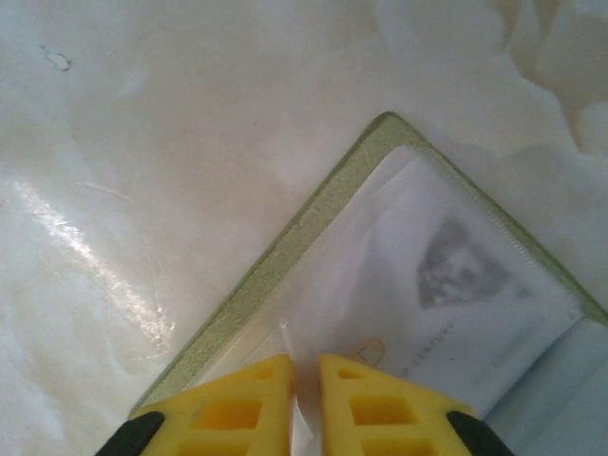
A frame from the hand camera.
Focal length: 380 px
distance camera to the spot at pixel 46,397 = 9.5 cm
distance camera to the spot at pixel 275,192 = 9.4 cm
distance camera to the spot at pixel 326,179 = 9.5 cm
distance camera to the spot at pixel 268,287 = 9.7 cm
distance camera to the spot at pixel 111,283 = 9.4 cm
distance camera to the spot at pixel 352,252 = 9.7 cm
